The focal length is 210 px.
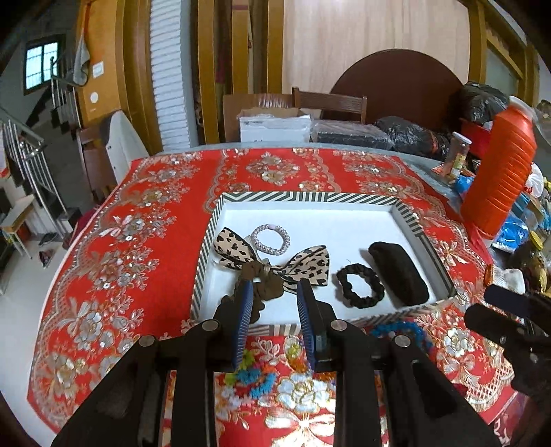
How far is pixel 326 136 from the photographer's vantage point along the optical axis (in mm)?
689

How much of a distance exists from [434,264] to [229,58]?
1253mm

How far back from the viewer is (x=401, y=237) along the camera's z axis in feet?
1.066

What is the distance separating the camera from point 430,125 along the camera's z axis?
99.3 centimetres

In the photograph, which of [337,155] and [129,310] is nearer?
[129,310]

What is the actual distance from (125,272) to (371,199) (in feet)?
1.425

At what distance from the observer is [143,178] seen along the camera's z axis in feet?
1.581

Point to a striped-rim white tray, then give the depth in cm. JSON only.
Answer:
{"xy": [310, 198], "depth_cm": 35.7}

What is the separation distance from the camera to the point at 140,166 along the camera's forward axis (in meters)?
0.535

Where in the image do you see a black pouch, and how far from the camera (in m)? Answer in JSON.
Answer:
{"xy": [399, 272], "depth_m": 0.230}

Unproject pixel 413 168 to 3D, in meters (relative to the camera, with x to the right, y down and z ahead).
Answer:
(0.470, -0.214, 0.589)

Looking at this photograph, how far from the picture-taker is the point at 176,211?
0.371m

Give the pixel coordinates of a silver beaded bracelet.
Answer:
[270,238]

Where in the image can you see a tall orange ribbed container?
[499,172]

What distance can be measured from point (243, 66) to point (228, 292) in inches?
42.13

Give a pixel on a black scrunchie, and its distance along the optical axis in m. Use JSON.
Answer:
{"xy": [360, 285], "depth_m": 0.256}

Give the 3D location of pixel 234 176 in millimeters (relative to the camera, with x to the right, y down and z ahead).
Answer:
(-95, -124, 470)

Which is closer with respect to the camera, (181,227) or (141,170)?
(181,227)

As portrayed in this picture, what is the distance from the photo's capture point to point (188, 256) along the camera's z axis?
29.1 cm

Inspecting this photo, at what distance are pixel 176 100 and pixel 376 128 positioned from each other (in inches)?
39.77

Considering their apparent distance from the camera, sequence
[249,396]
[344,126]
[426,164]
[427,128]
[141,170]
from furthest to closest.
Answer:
1. [427,128]
2. [344,126]
3. [426,164]
4. [141,170]
5. [249,396]

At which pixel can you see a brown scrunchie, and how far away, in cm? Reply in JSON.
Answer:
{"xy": [271, 285], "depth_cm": 23.1}

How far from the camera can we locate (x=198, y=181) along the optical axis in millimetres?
455
